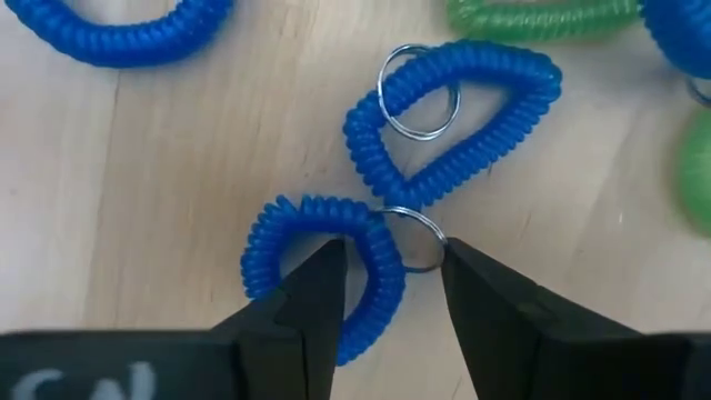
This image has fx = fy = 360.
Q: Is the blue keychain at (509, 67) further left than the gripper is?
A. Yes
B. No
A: B
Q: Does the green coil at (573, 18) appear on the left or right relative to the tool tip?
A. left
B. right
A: B
